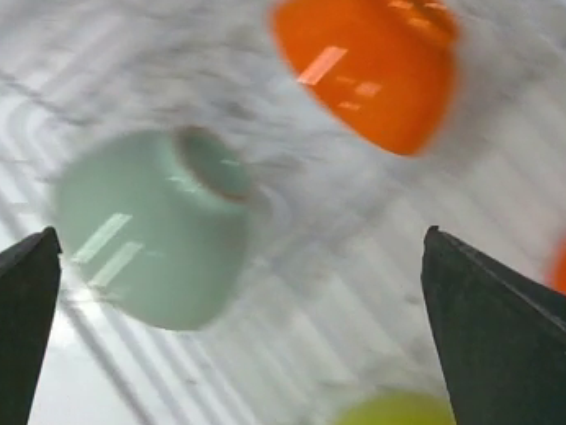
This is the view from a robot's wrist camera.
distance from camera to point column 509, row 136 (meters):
0.408
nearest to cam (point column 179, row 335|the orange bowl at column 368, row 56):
orange bowl at column 368, row 56
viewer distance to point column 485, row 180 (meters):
0.407
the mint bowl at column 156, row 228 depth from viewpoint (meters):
0.302
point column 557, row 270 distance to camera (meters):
0.387
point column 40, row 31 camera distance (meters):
0.461
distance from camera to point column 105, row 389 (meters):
0.423
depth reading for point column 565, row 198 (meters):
0.400
